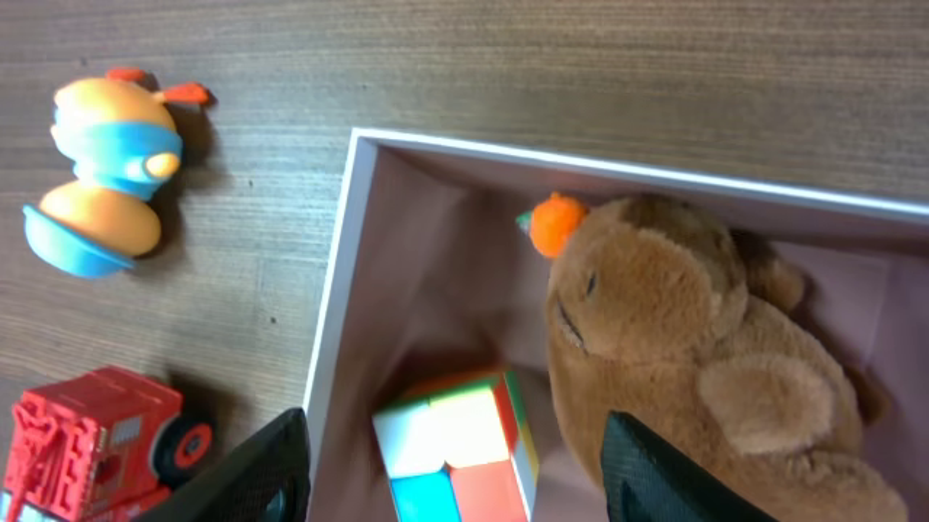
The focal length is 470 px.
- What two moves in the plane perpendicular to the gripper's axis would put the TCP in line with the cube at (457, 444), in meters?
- left: 0.001 m and down: 0.062 m
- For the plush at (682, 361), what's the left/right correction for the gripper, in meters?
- right: 0.064 m
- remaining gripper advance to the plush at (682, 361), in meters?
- 0.039 m
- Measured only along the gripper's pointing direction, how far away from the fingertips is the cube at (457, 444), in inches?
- 2.2 in
